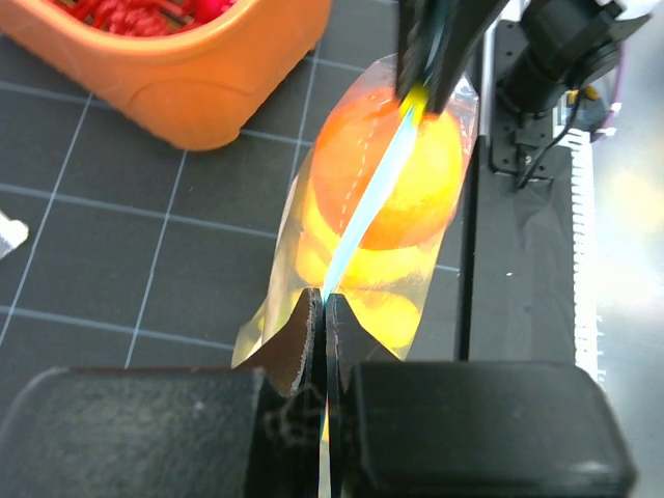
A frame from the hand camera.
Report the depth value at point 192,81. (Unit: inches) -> It's about 11.2 inches away.
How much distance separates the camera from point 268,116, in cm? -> The camera is 42.4 centimetres from point 268,116.
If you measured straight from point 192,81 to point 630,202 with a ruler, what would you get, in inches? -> Estimated: 18.0 inches.
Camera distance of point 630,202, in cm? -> It's about 44.1 centimetres away.
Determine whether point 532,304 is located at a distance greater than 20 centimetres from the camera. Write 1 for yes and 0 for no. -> 1
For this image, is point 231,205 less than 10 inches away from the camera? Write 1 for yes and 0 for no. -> 0
